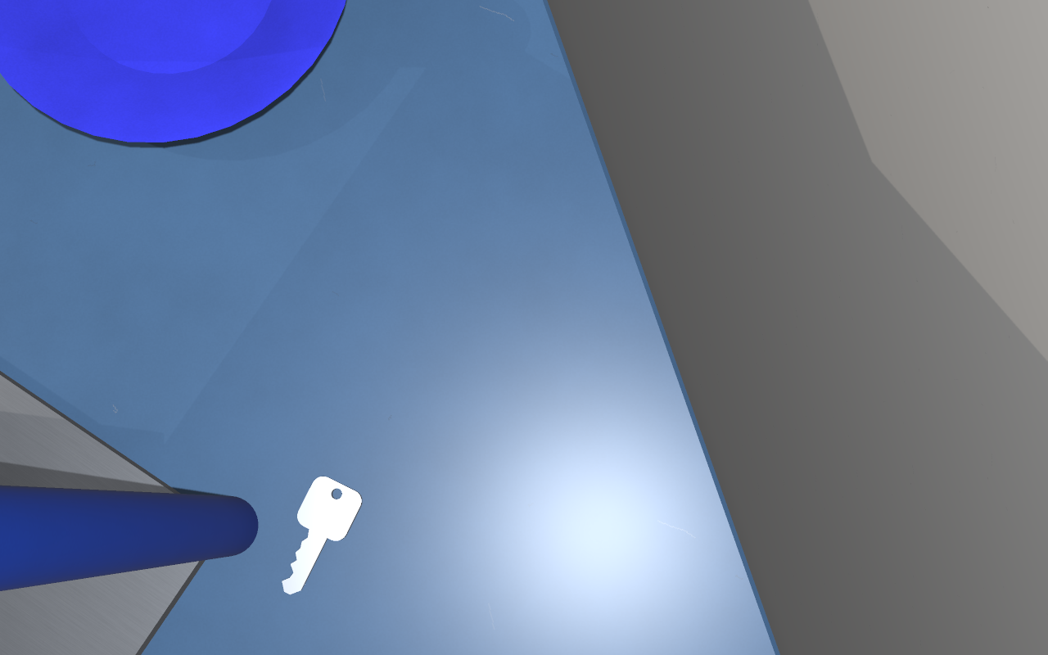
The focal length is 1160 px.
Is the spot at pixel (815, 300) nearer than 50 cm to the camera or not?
no
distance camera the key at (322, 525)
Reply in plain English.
In camera coordinates, the key at (322, 525) has a depth of 42.5 cm.
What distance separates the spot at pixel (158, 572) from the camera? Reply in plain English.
The estimated depth of the spot at pixel (158, 572) from the camera is 41.8 cm.
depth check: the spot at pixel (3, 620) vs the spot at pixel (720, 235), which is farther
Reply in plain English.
Ranking the spot at pixel (3, 620) and the spot at pixel (720, 235) by depth, the farther comes out as the spot at pixel (720, 235).
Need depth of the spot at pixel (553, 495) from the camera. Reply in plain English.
The depth of the spot at pixel (553, 495) is 42.9 cm.
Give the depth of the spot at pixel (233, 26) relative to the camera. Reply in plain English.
From where the picture was taken, the spot at pixel (233, 26) is about 45.4 cm away.
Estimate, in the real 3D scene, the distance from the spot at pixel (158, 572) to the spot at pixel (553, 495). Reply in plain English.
Between the spot at pixel (158, 572) and the spot at pixel (553, 495), the distance is 14.5 cm.
